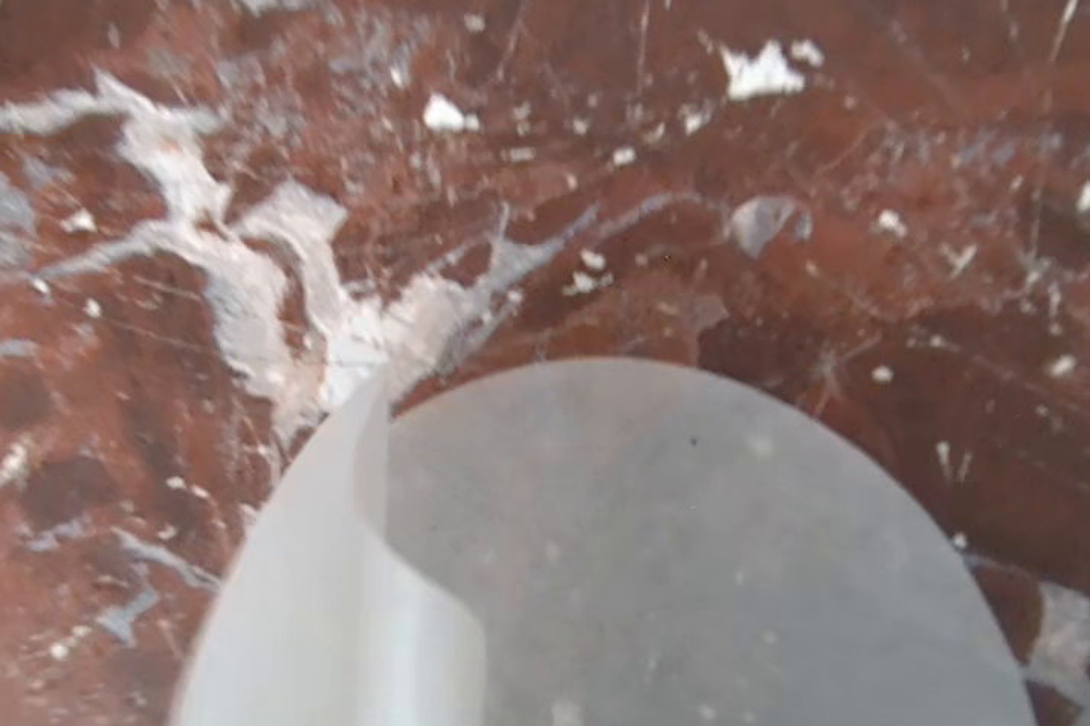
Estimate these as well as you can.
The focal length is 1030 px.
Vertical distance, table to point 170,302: 0.0 centimetres.
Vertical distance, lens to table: 15.8 centimetres.
